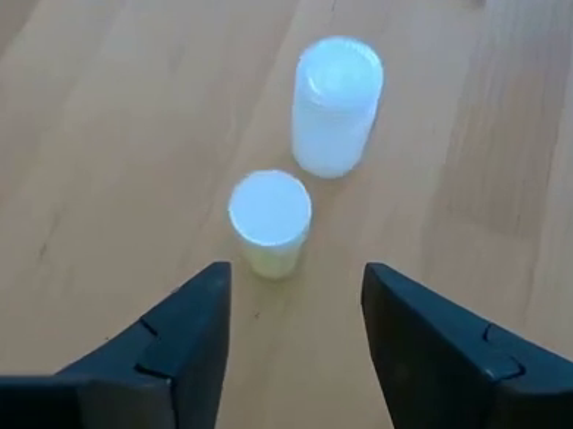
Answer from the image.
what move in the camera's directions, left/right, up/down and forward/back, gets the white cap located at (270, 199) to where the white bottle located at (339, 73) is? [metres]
right by 0.025, up by 0.045, forward by 0.014
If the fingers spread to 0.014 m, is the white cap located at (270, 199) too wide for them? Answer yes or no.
yes
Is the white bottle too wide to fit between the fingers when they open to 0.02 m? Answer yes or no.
yes
